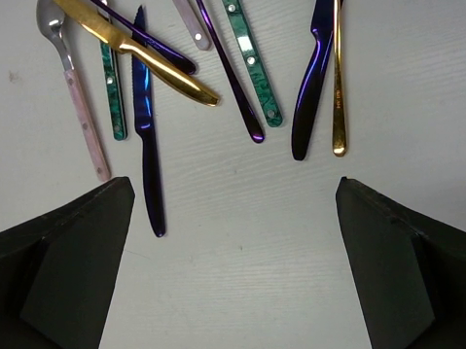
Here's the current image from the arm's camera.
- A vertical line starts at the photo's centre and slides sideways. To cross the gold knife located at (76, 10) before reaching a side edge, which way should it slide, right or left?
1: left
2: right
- 1
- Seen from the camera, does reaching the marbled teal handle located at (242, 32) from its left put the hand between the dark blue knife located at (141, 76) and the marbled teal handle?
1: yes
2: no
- 1
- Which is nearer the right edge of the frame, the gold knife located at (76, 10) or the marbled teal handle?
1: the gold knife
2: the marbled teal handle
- 2
